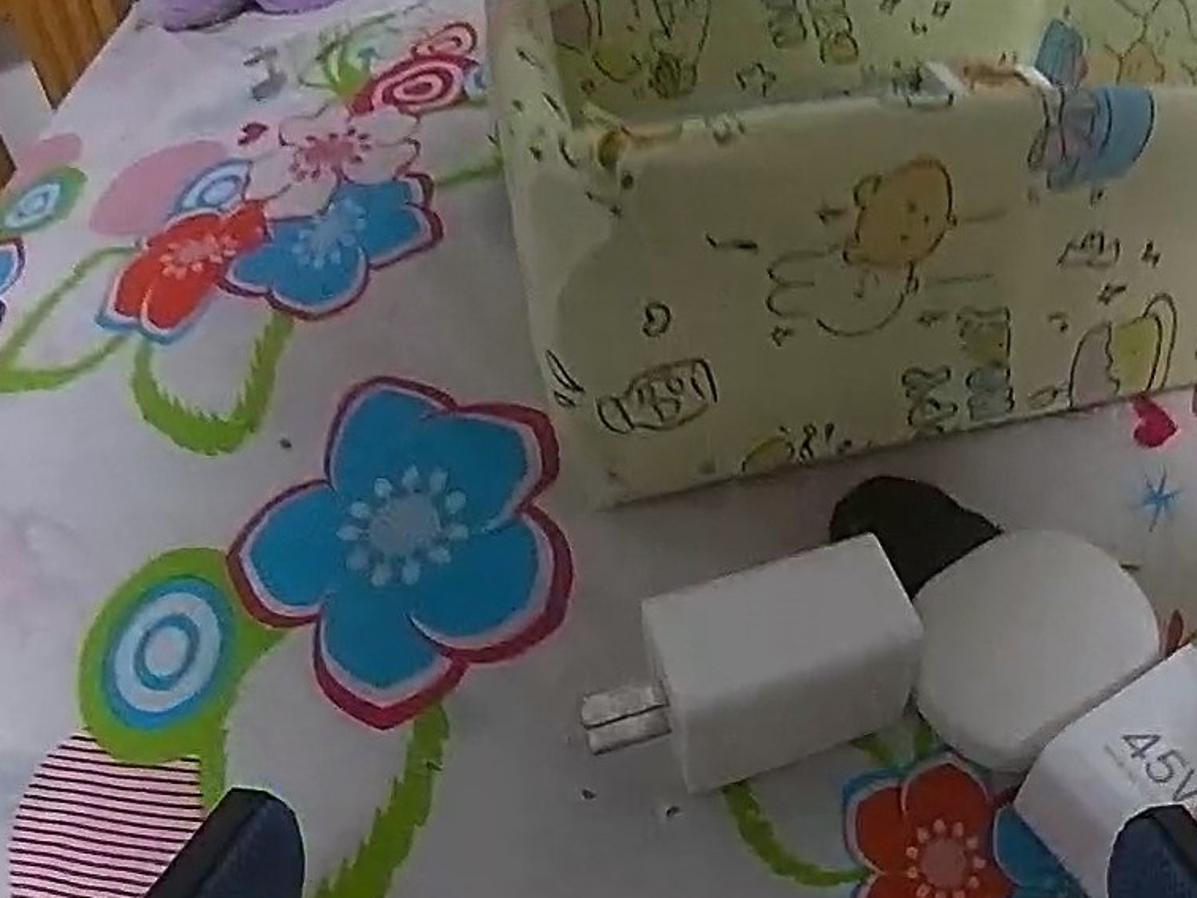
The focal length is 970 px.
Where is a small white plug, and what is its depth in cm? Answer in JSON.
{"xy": [787, 659], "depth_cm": 16.3}
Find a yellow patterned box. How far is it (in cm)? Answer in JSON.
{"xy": [866, 152], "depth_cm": 15.1}
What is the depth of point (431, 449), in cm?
23.9
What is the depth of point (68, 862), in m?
0.174
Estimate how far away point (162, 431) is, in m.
0.247
